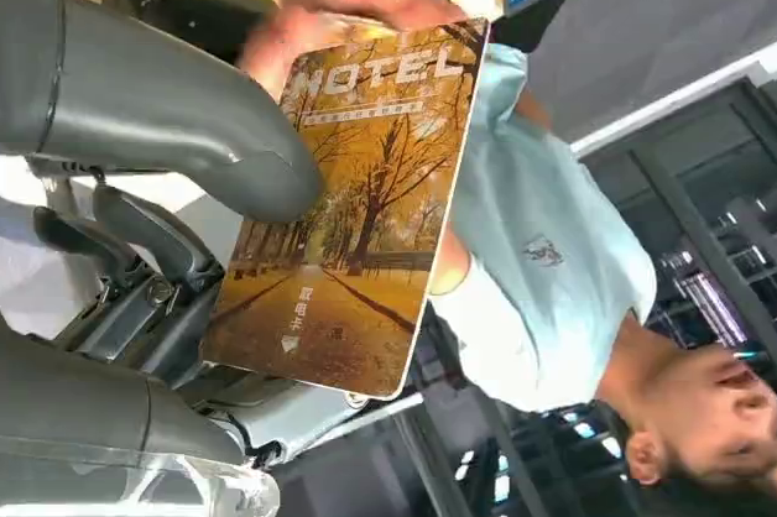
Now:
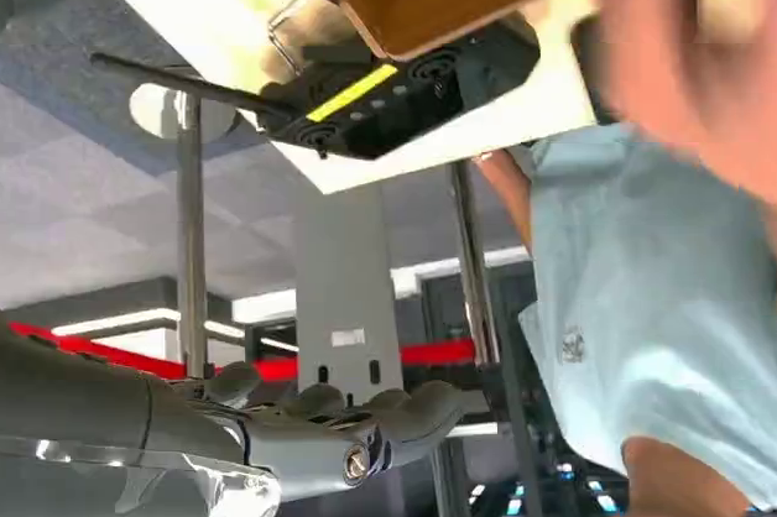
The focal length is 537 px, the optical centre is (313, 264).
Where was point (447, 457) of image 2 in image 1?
[419, 435]
